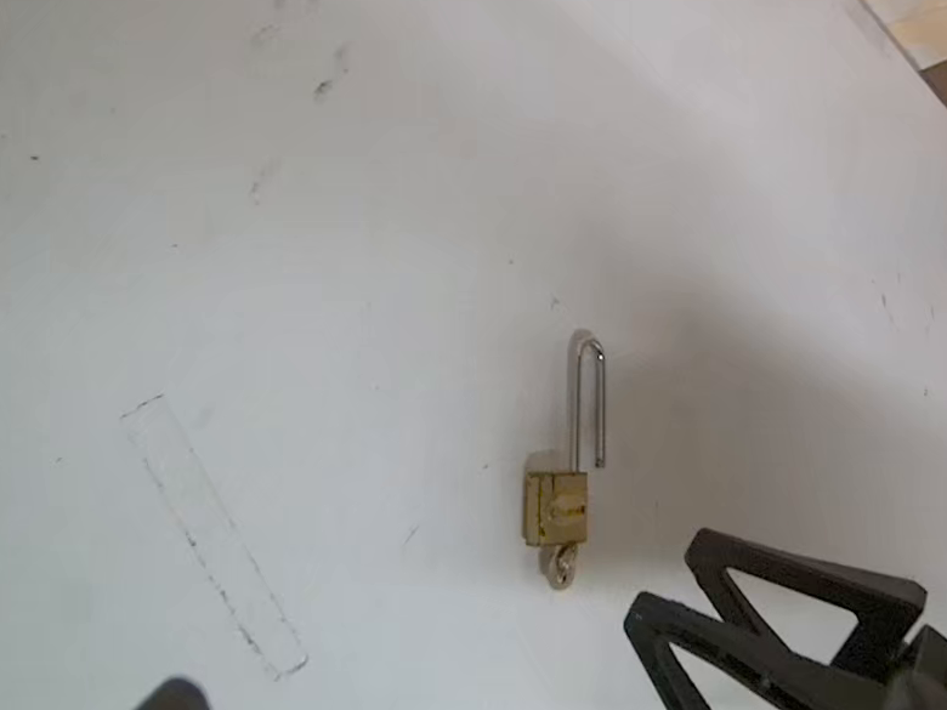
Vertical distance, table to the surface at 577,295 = 0 cm
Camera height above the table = 24 cm
